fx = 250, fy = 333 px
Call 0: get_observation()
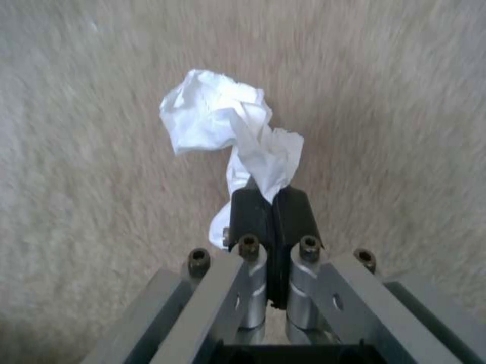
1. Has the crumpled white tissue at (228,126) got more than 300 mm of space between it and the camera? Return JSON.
{"estimate": false}
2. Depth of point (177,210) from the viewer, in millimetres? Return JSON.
{"estimate_mm": 150}
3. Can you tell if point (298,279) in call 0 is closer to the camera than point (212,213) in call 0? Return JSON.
{"estimate": true}
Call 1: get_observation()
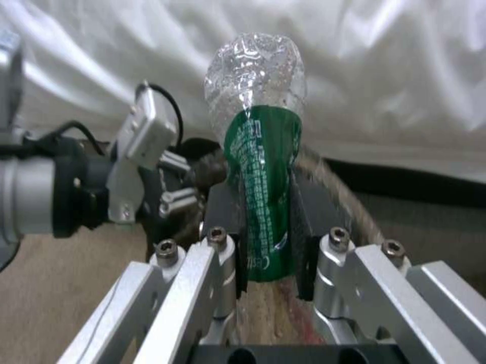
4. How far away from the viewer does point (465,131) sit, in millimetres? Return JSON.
{"estimate_mm": 245}
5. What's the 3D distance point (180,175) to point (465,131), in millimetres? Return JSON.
{"estimate_mm": 314}
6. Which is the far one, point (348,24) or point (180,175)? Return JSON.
{"estimate": "point (180,175)"}
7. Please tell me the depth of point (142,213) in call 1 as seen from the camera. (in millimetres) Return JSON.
{"estimate_mm": 286}
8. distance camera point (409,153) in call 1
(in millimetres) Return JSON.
{"estimate_mm": 290}
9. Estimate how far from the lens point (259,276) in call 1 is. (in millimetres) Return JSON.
{"estimate_mm": 111}
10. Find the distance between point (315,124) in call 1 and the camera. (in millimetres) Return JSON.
{"estimate_mm": 298}
